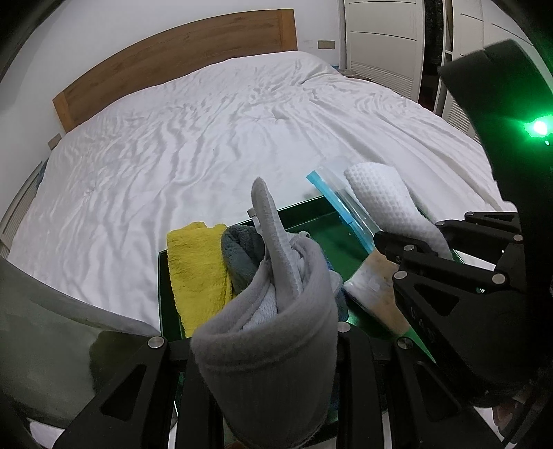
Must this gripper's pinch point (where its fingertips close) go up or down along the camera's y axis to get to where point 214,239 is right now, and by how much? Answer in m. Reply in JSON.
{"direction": "up", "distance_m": 0.031}

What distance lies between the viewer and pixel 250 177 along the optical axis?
0.298 meters

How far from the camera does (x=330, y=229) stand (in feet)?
0.765

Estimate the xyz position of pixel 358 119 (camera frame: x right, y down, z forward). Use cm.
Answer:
(18.8, -26.2, 40.7)

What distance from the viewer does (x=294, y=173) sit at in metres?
0.296

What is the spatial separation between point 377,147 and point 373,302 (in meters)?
0.292

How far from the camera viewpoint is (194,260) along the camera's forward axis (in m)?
0.172

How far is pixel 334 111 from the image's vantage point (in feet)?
1.455

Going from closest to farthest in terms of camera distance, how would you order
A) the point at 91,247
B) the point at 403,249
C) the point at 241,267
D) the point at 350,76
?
1. the point at 403,249
2. the point at 241,267
3. the point at 91,247
4. the point at 350,76

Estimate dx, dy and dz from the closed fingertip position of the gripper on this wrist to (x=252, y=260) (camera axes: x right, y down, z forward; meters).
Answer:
(-0.016, -0.017, 0.019)

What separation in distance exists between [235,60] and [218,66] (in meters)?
0.087

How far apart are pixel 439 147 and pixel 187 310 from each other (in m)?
0.523

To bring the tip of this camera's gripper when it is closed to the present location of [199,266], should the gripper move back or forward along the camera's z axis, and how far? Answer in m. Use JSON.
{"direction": "forward", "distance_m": 0.038}

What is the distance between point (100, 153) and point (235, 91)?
0.522m

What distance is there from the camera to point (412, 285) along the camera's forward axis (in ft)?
0.269

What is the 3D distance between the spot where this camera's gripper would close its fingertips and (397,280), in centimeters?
7.3

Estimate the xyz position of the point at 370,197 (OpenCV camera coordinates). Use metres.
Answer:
(0.067, -0.026, 0.138)

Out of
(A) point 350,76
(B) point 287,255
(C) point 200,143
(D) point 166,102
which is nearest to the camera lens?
(B) point 287,255

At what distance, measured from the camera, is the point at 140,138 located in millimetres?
482

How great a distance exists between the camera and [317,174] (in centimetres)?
23.8

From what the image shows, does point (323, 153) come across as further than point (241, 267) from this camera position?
Yes

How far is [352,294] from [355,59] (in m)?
1.770

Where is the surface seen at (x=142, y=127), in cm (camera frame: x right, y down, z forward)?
(-43.8, -35.6, 54.3)

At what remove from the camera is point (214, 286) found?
15.8 cm

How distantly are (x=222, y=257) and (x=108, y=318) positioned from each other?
0.110m

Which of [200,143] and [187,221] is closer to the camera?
[187,221]

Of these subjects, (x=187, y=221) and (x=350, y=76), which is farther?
(x=350, y=76)
